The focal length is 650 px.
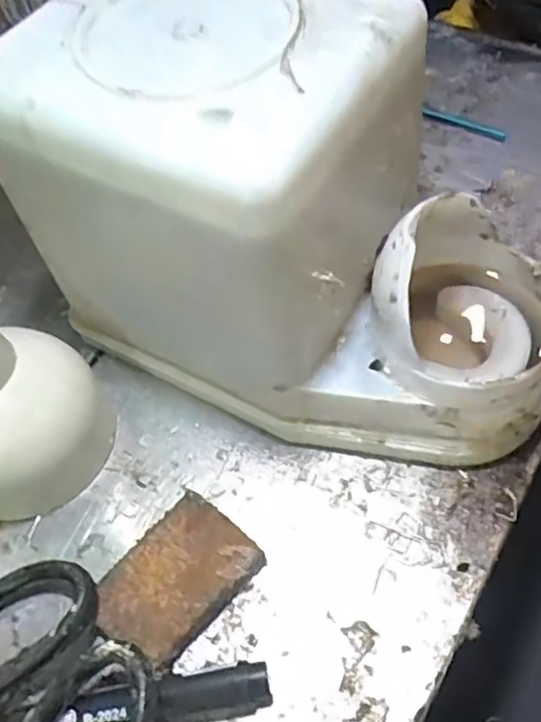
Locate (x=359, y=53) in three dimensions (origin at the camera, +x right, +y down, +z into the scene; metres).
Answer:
(0.032, -0.110, 0.240)

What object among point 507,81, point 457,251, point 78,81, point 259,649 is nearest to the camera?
point 78,81

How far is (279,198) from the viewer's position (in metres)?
0.218

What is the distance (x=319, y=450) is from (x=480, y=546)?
90 millimetres

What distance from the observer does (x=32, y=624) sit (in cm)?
29.2

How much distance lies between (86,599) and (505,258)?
24.5 centimetres

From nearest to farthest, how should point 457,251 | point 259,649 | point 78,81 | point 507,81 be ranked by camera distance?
point 78,81 → point 259,649 → point 457,251 → point 507,81

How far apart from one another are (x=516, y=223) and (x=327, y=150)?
8.50 inches

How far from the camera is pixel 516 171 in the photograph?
430 mm

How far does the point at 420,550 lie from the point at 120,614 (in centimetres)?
13.6

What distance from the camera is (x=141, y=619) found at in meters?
0.276

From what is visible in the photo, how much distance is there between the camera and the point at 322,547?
0.297 metres

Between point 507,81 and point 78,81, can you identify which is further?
point 507,81

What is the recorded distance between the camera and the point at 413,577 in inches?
11.24

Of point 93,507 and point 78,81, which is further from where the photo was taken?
point 93,507

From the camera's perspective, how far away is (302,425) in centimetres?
31.7

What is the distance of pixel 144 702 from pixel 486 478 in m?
0.182

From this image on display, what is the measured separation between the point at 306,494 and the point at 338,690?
9.0 centimetres

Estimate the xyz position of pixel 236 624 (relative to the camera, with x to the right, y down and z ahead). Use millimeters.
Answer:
(-15, 117, 282)

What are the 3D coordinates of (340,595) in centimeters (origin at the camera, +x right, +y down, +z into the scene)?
(3.1, 10.5, 28.4)

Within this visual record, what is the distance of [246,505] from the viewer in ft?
1.037

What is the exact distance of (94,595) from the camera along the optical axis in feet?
0.916

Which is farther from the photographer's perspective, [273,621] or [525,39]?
[525,39]
